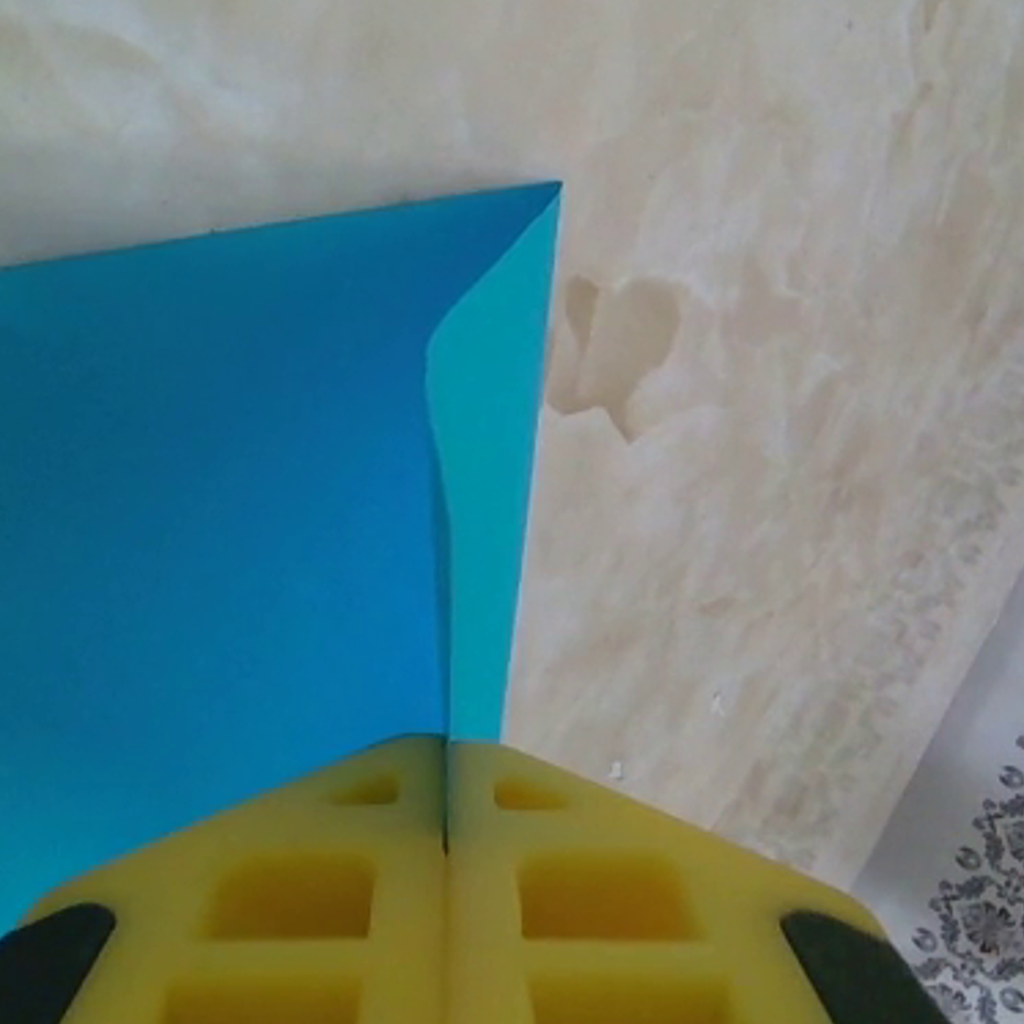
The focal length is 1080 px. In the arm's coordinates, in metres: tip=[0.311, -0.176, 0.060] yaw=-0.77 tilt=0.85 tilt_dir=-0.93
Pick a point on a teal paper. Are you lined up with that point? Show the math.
Teal paper: at (177, 503)
Going straight down, the gripper lands at: (143, 565)
Gap right in the image ≈ 0.006 m
Gap up in the image ≈ 0.006 m
Image right, in the arm's axes = (cos(yaw), sin(yaw)) = (cos(-0.77), sin(-0.77)) = (0.718, -0.696)
Image up, in the arm's axes = (-sin(yaw), cos(yaw)) = (0.696, 0.718)
Move = gap right · image right + gap up · image up = 0.006 · (0.718, -0.696) + 0.006 · (0.696, 0.718) = (0.008, 0.000) m
Target = tip + move = (0.311, -0.176) + (0.008, 0.000) = (0.319, -0.176) m
Length of the move = √(0.008² + 0.000²) = 0.008 m
Lined up (within 0.02 m)? 0.008 < 0.02, so yes
